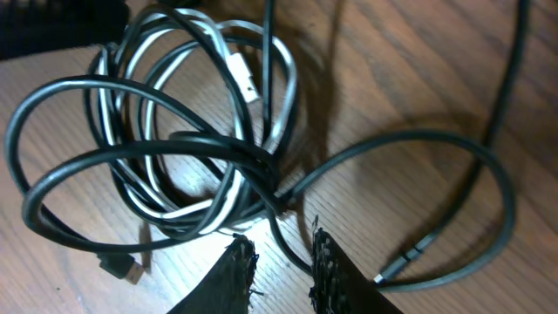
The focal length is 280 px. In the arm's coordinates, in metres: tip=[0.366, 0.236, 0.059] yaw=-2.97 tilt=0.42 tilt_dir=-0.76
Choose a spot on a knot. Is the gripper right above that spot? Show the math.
Knot: at (265, 178)
Spot straight below the gripper: (307, 206)
Offset right in the image ≈ -0.013 m
Offset up in the image ≈ 0.021 m
Image right, in the arm's axes = (cos(yaw), sin(yaw)) = (cos(-2.97), sin(-2.97)) = (-0.985, -0.171)
Image up, in the arm's axes = (-sin(yaw), cos(yaw)) = (0.171, -0.985)
Move = offset right × image right + offset up × image up = -0.013 × (-0.985, -0.171) + 0.021 × (0.171, -0.985) = (0.016, -0.018) m
Goal = tip + move = (0.366, 0.236) + (0.016, -0.018) = (0.382, 0.218) m
Distance to move = √(0.016² + (-0.018)²) = 0.024 m
Lined up (within 0.02 m)? 0.024 ≥ 0.02, so no
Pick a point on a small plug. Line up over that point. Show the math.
Small plug: at (410, 256)
Spot straight below the gripper: (307, 206)
Offset right in the image ≈ 0.054 m
Offset up in the image ≈ -0.023 m
Image right, in the arm's axes = (cos(yaw), sin(yaw)) = (cos(-2.97), sin(-2.97)) = (-0.985, -0.171)
Image up, in the arm's axes = (-sin(yaw), cos(yaw)) = (0.171, -0.985)
Move = offset right × image right + offset up × image up = 0.054 × (-0.985, -0.171) + (-0.023) × (0.171, -0.985) = (-0.057, 0.013) m
Goal = tip + move = (0.366, 0.236) + (-0.057, 0.013) = (0.309, 0.249) m
Distance to move = √((-0.057)² + 0.013²) = 0.058 m
Lined up to begin with (within 0.02 m)? 0.058 ≥ 0.02, so no
